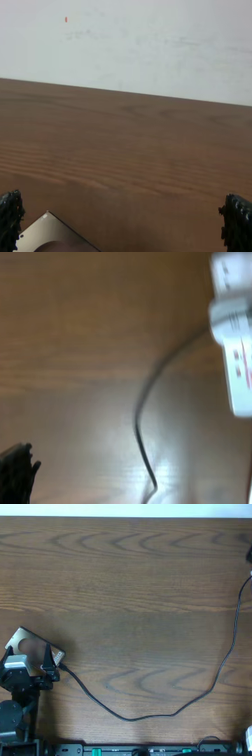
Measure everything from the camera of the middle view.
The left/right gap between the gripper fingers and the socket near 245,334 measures 117 mm right.
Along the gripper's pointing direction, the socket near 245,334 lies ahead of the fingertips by 191 mm.
